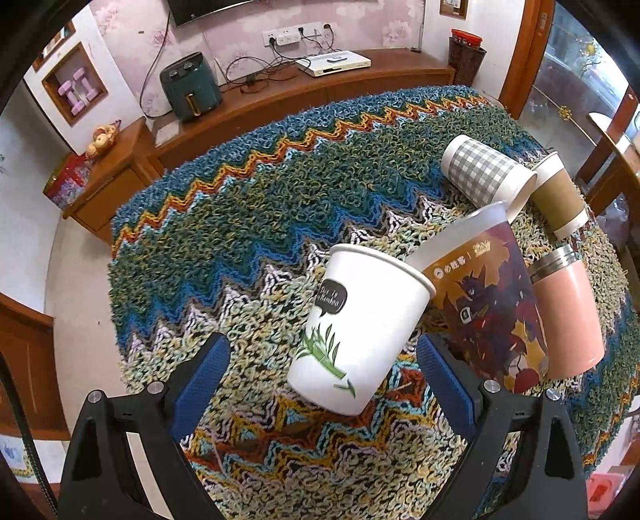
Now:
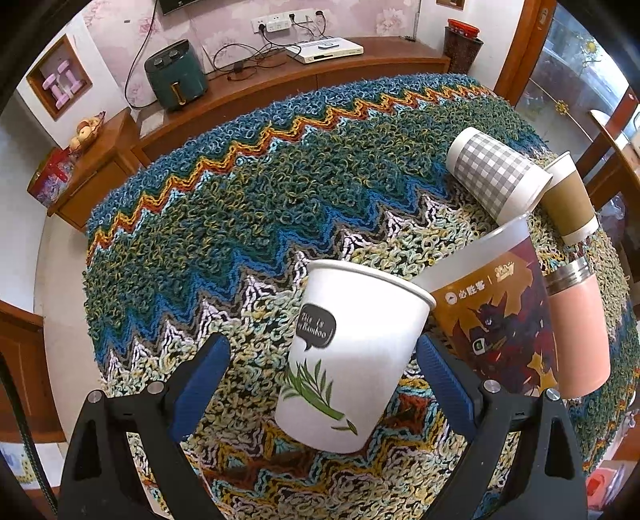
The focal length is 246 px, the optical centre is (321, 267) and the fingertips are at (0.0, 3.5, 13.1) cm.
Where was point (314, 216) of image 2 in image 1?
[325, 215]
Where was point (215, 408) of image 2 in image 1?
[232, 382]
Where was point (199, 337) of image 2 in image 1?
[222, 318]
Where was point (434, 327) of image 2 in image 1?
[431, 309]
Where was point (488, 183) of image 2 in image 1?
[476, 183]
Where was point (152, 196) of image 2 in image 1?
[177, 197]
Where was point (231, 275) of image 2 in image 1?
[252, 264]
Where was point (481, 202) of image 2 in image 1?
[473, 201]
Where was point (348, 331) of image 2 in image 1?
[356, 302]
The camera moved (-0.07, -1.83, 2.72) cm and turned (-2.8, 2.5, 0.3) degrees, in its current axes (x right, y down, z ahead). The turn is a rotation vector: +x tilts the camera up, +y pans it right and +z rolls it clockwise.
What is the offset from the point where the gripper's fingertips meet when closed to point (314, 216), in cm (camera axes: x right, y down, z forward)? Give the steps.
In image 1: (325, 215)
Lens distortion: small
With the camera's turn undone = (325, 215) rotated by (2.8, -2.5, -0.3) degrees = (314, 202)
Disparity in y = 202 − 216 = -14 px
Pixels from centre = 202 − 267 = -65 px
Depth = (focal length × move down − pixels from centre × move ahead) / disparity = (246 × (-1.83) − (-65) × 2.72) / (-14) = (-450.18 − (-176.8)) / (-14) = -273.38 / (-14) = 19.5 cm
Right of the camera = (x − centre x) × depth / focal length = (314 − 321) × 19.5 / 246 = -0.6 cm
Down from the camera = (y − centre y) × depth / focal length = (216 − 267) × 19.5 / 246 = -4.0 cm
From the fingertips = (right, down, depth) − fingertips = (-0.6, -4.0, 19.5) − (0.0, 3.5, 13.1) = (-0.6, -7.5, 6.4) cm
Between the fingers? no
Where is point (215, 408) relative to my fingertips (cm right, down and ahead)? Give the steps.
In image 1: (232, 382)
Lens distortion: too large to triangulate
Estimated depth ≈ 14.2 cm
Right of the camera ≈ -7.5 cm
Down from the camera ≈ 10.0 cm
From the fingertips = (right, down, depth) − fingertips = (-7.5, 10.0, 14.2) − (0.0, 3.5, 13.1) = (-7.5, 6.5, 1.1) cm
Between the fingers? no
